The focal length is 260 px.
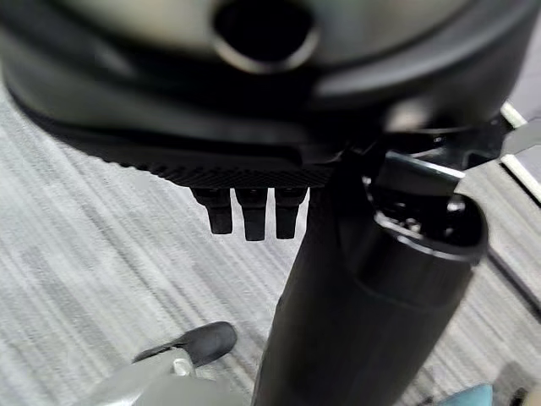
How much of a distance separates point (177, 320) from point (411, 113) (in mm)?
604

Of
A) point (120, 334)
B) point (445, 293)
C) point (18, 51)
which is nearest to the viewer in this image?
point (18, 51)

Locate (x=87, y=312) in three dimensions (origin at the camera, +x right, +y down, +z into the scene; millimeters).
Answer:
(-403, 206, 527)

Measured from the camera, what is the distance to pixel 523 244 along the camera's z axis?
0.73 m

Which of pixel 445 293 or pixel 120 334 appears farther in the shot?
pixel 120 334

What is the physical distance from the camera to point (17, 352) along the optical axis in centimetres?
49.7

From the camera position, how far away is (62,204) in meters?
0.58

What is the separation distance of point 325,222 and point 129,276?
1.980 feet

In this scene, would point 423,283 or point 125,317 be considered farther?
point 125,317

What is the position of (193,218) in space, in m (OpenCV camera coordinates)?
(-0.213, 0.014, 0.607)

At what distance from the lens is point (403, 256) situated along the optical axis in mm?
62

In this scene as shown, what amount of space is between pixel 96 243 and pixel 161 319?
22.0 centimetres

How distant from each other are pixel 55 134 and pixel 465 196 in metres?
0.11

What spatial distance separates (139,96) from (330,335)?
8.1cm

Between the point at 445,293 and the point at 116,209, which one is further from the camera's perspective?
the point at 116,209

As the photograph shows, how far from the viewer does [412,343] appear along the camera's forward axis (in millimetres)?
74

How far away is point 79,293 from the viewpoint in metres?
0.53

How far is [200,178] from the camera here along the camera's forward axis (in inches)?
3.20

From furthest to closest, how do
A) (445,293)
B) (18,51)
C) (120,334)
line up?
(120,334) → (445,293) → (18,51)

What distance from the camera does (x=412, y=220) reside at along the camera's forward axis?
6.8cm

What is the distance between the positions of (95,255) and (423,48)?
680 mm

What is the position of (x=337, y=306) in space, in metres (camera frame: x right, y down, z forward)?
(0.016, 0.028, 0.077)

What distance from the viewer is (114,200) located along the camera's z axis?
594 mm
